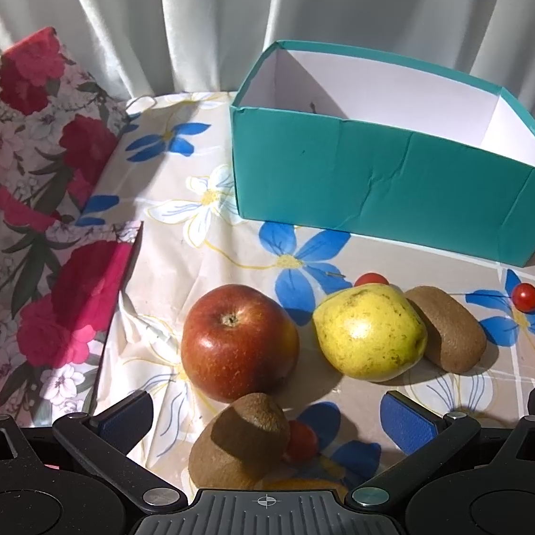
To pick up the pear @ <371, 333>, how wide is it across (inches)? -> 2 in
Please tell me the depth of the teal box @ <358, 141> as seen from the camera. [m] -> The camera is 0.22 m from the teal box @ <358, 141>.
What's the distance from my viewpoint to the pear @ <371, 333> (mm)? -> It's roughly 188 mm from the lens.
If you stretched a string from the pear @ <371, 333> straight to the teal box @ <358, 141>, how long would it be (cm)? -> 13 cm or so.
